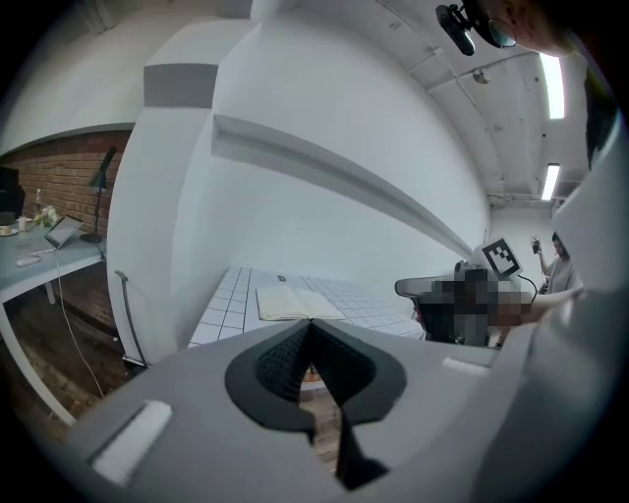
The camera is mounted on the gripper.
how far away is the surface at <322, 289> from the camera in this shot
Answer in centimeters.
75.7 cm.
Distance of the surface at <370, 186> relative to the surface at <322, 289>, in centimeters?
78.9 cm.
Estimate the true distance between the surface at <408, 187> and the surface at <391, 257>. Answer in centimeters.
58.3 cm.
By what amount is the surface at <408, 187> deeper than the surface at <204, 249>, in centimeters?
25.0 cm.
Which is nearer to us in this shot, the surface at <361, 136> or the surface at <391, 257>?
The surface at <361, 136>.
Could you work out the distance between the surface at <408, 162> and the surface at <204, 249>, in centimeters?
147.3 cm.
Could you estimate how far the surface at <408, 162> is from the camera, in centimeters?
91.9 cm.
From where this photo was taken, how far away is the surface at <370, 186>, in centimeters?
98.2 cm.
